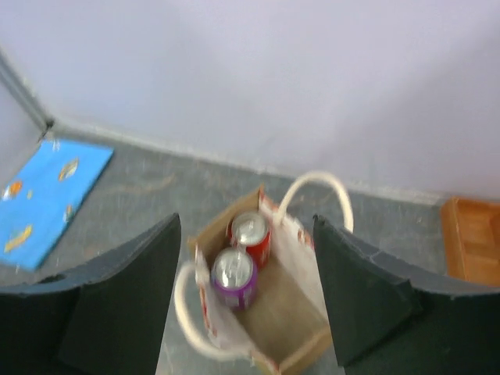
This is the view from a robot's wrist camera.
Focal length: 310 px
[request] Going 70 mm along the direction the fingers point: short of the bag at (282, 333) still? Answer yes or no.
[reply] No.
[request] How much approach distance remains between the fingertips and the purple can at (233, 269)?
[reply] 95 mm.
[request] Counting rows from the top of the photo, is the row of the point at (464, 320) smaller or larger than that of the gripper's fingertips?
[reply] Larger.
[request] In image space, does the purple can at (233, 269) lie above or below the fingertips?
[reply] Below.
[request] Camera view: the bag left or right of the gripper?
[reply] Right.
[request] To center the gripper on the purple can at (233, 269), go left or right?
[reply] Left.
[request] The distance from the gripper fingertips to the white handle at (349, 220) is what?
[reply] 217 mm.
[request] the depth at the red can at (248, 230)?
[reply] 449 mm.
